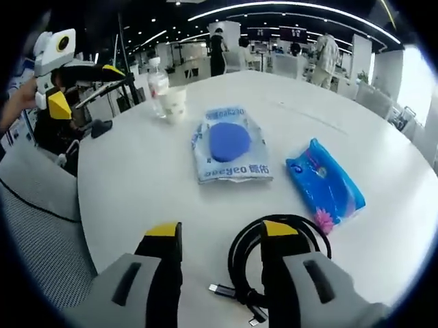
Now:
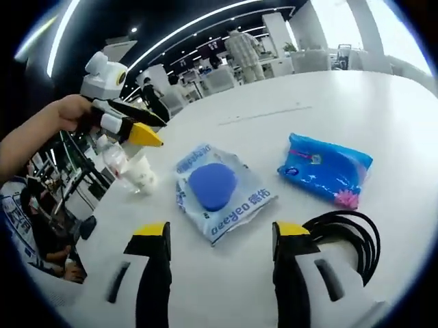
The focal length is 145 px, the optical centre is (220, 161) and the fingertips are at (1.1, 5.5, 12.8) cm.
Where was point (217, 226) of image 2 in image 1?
[212, 171]
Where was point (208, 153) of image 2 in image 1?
[240, 115]
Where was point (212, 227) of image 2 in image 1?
[208, 170]
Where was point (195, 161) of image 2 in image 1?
[225, 116]
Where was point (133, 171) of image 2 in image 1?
[168, 97]
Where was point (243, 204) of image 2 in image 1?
[242, 167]
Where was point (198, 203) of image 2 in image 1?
[208, 149]
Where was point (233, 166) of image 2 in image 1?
[254, 136]
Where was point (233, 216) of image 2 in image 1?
[229, 171]
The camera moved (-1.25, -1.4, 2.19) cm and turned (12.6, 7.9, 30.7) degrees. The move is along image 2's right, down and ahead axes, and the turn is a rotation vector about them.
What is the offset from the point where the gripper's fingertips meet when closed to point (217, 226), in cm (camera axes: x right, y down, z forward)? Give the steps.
Same point in image 1: (212, 171)
Lens distortion: too large to triangulate
Estimated depth ≈ 16.7 cm
Right of the camera ≈ -0.5 cm
Down from the camera ≈ 8.1 cm
Offset = (right, down, depth) − fingertips = (-0.5, 8.1, 16.7) − (1.1, 5.5, 12.8) = (-1.6, 2.6, 3.9) cm
If I closed now, would that point be between the fingertips? no
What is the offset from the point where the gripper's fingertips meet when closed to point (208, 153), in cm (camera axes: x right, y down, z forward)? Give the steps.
Same point in image 1: (240, 115)
Lens distortion: small
Without the rotation = (240, 115) rotated by (-12.6, -7.9, -30.7) degrees = (203, 149)
Shift in x = 203 − 208 = -5 px, too small to triangulate
Estimated depth ≈ 30.6 cm
Right of the camera ≈ -2.7 cm
Down from the camera ≈ -1.6 cm
Offset = (right, down, depth) − fingertips = (-2.7, -1.6, 30.6) − (1.1, 5.5, 12.8) = (-3.8, -7.1, 17.8) cm
If I closed now, would that point be between the fingertips? no
